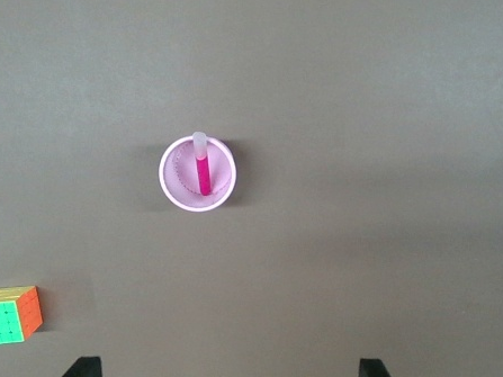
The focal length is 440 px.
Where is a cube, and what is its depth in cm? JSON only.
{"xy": [6, 315], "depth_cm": 57.8}
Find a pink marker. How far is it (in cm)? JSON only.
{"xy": [199, 136], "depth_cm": 48.9}
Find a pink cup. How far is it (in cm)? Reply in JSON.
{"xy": [177, 172], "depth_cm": 59.1}
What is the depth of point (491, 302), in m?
0.662
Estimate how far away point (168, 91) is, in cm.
58.3
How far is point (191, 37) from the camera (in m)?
0.570
